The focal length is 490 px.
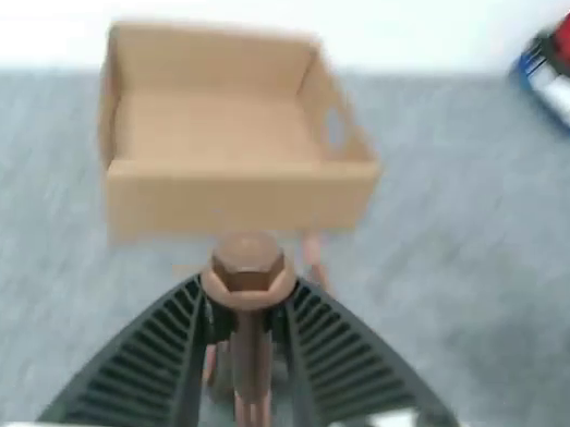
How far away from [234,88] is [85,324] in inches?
10.74

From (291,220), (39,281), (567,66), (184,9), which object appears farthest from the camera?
(567,66)

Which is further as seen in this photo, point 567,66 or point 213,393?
point 567,66

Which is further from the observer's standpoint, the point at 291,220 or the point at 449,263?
the point at 449,263

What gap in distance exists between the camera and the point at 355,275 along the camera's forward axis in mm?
378

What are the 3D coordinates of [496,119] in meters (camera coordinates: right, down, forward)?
(0.251, -0.112, 0.587)

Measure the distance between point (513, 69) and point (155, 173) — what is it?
55.9 centimetres

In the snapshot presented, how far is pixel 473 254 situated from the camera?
424mm

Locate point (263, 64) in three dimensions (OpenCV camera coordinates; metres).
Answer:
(-0.021, -0.144, 0.471)

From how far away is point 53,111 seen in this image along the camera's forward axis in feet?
1.376

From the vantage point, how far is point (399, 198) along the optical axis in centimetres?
44.9

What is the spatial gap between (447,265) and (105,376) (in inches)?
14.10

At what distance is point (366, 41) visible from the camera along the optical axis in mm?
560

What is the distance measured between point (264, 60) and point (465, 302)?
280 millimetres

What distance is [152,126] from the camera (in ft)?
1.409

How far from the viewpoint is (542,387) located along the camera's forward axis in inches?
13.85

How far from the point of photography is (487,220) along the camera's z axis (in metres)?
0.457

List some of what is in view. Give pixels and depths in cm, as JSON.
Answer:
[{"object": "bolt", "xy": [247, 342], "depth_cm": 12.4}]
